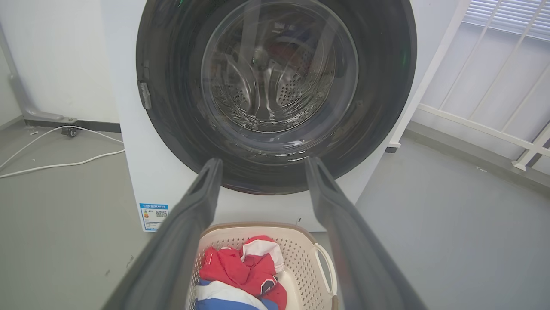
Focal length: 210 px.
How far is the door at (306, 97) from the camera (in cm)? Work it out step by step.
True span ≈ 47.7 cm
Endpoints: (140, 97), (406, 97)
Apparent span = 406 − 140 = 266 px
Depth = focal length × true span ÷ apparent span = 210 × 47.7 ÷ 266 = 37.7 cm
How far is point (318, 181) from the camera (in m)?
0.082
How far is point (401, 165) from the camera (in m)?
1.228
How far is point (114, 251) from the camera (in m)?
0.556
